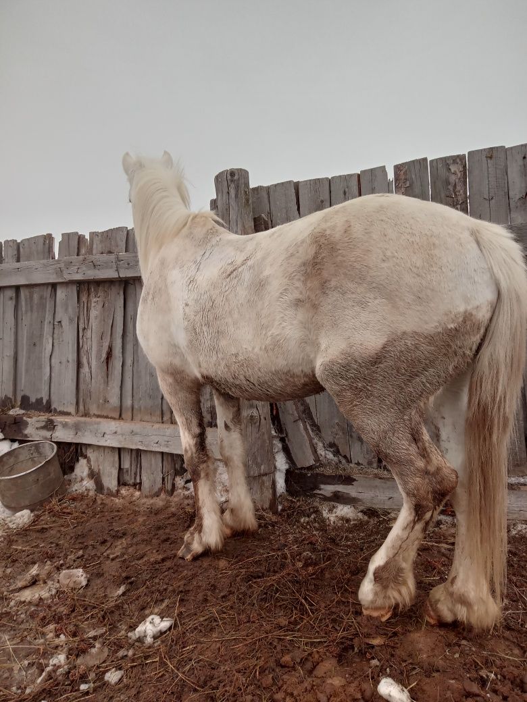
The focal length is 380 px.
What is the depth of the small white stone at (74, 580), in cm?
229.3
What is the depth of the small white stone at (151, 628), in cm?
179.7
